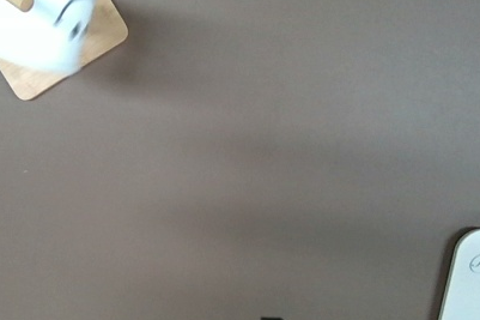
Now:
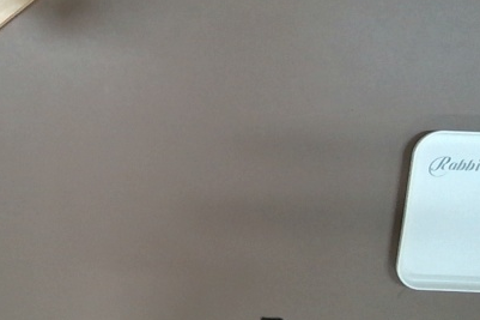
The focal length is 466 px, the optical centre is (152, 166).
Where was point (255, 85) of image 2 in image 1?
[303, 168]
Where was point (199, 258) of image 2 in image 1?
out of view
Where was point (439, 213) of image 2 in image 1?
[477, 310]
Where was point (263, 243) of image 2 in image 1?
out of view
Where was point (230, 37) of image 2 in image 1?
[282, 118]
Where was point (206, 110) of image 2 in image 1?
[251, 189]
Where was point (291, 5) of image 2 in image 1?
[346, 92]
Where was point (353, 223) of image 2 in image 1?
[389, 312]
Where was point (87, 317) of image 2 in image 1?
out of view
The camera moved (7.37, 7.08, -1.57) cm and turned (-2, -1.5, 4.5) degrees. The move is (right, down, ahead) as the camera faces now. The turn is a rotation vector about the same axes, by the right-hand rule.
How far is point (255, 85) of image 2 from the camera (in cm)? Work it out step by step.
Same point in image 1: (303, 168)
Lens distortion: small
Corrected for the turn = (303, 168) rotated by (2, 1.5, -4.5) degrees = (316, 139)
Shift in x = 316 - 255 = 61 px
Pixels from centre = 316 - 152 = 164 px
Depth = (focal length × move right - pixels from centre × move ahead) / shift = (466 × 7.37 - 164 × (-1.57)) / 61 = (3434.42 - (-257.48)) / 61 = 3691.9 / 61 = 60.5 cm
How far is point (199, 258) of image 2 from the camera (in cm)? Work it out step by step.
Same point in image 1: out of view, so can't triangulate
Estimated depth ≈ 65.1 cm
